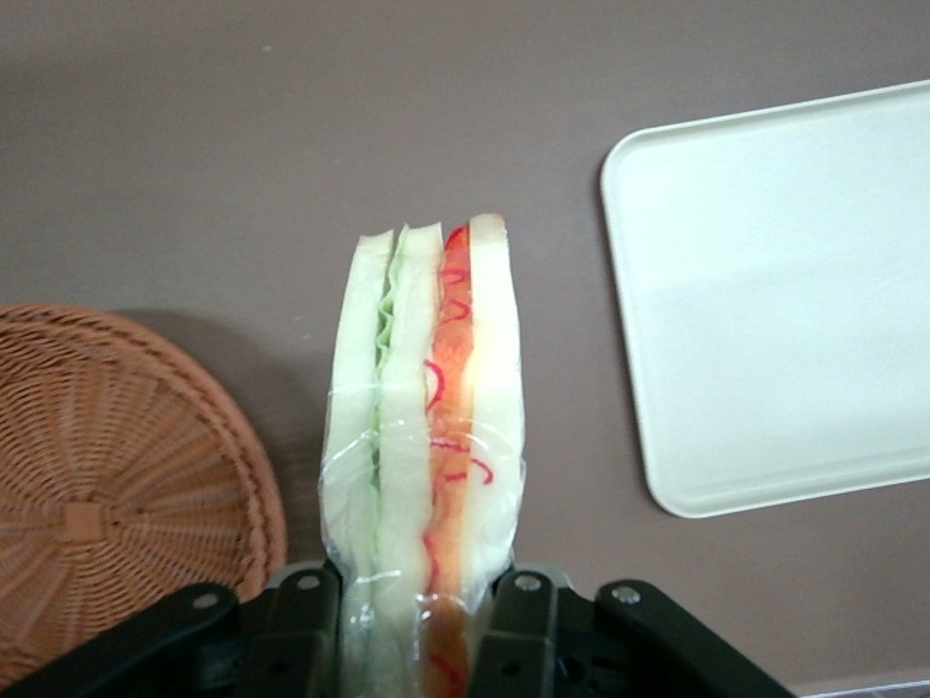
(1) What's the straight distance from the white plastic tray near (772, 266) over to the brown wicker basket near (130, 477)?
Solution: It comes to 45.9cm.
